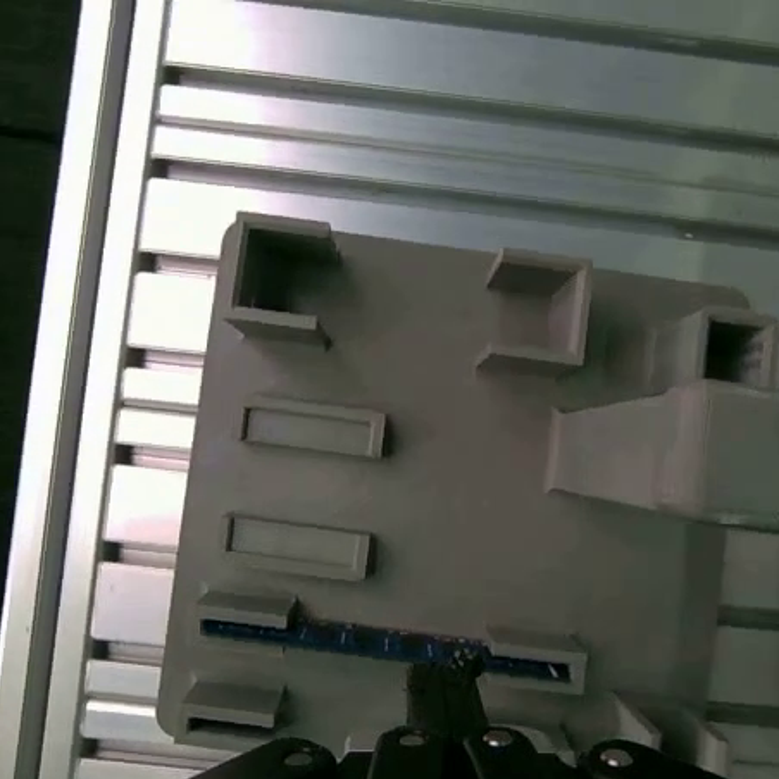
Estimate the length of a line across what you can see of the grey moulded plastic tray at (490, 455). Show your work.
Real size ≈ 21.6 cm
Opposite edges: (190, 474), (722, 549)
Size in the image = √((722 - 190)² + (549 - 474)²) = 537 px
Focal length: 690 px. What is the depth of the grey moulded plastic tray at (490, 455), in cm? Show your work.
Depth = focal length · real size / size in the image = 690 · 21.6 / 537 = 27.8 cm
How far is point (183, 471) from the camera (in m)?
0.277
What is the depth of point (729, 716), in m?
0.279
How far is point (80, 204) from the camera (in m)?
0.278
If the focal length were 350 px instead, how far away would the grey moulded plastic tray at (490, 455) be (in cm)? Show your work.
Depth = focal length · real size / size in the image = 350 · 21.6 / 537 = 14.1 cm
